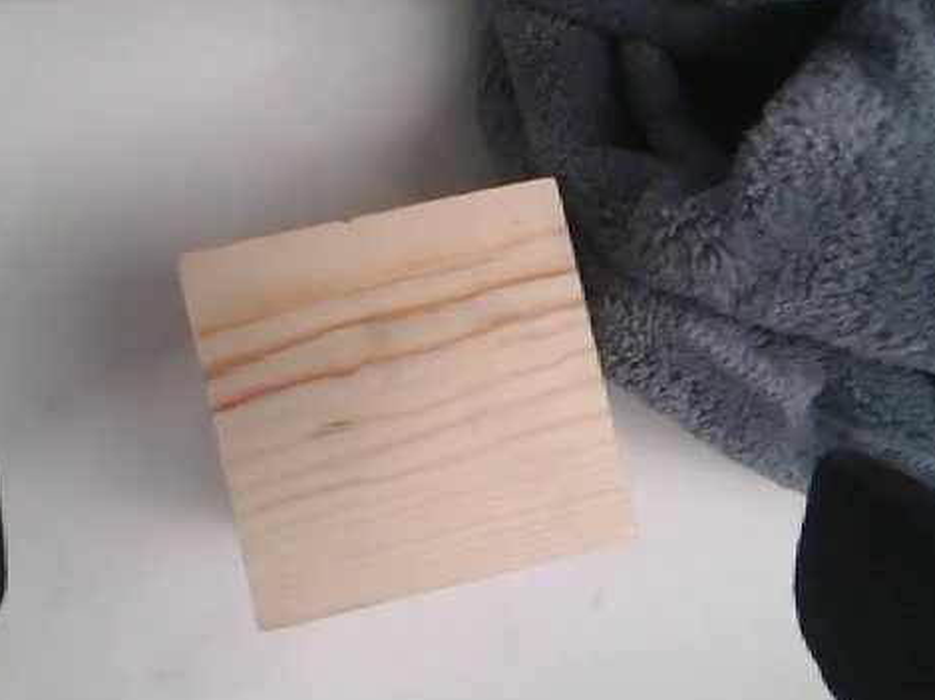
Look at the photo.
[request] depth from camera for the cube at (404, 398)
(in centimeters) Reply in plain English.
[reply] The estimated depth of the cube at (404, 398) from the camera is 19.3 centimeters.
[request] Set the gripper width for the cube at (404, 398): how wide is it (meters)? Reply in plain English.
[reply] In reality, the cube at (404, 398) is 0.077 meters wide.
